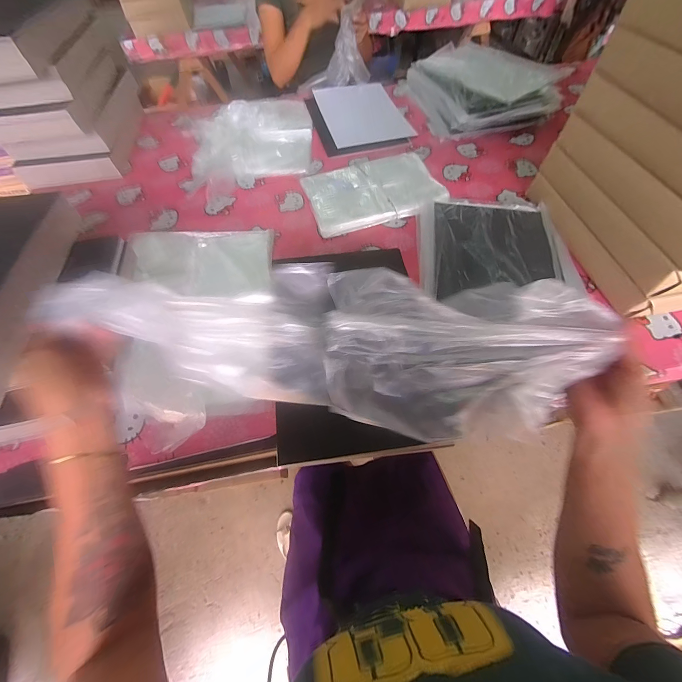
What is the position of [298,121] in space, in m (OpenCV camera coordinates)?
(-0.136, -0.706, 0.980)

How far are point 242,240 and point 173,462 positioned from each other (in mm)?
480

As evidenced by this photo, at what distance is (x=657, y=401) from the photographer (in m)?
1.154

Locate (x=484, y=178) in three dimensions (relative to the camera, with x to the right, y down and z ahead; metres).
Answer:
(0.384, -0.436, 0.818)

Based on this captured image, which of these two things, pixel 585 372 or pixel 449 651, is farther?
pixel 585 372

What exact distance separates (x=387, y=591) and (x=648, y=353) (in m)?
0.594

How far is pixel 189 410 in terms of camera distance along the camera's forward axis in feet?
1.567

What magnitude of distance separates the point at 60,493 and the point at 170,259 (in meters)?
0.517

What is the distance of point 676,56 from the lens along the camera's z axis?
0.433 metres

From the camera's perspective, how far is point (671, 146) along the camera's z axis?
0.465 metres

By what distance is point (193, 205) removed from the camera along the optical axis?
79.6 cm

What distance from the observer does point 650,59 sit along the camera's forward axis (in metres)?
0.465

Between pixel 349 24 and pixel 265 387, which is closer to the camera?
pixel 265 387

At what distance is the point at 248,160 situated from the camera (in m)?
0.858

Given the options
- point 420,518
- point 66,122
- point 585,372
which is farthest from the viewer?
point 66,122

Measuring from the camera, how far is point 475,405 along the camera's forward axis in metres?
0.341

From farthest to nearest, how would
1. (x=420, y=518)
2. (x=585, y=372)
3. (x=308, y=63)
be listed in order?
(x=308, y=63), (x=420, y=518), (x=585, y=372)

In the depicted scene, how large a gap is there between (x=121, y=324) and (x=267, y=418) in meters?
0.249

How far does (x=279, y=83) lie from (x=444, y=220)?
0.978m

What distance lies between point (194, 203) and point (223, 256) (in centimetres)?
24.9

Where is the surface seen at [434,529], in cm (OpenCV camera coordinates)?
(16.5, 33.4, 54.0)

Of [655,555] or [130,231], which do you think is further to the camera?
[655,555]

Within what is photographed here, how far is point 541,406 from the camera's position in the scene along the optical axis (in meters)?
0.308
